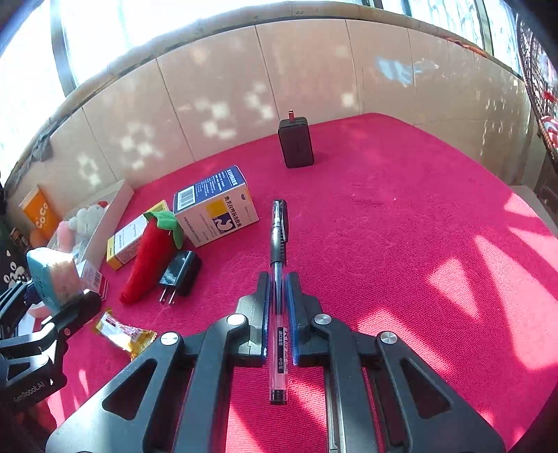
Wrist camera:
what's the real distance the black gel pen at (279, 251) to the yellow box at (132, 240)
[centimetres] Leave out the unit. 21.5
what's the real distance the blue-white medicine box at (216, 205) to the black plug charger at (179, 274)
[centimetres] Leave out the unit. 7.6
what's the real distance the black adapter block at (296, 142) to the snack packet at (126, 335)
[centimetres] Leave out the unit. 29.9
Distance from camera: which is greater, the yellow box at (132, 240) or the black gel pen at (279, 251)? yellow box
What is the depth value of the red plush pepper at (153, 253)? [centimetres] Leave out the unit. 19.5
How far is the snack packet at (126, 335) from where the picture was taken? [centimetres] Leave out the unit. 13.8
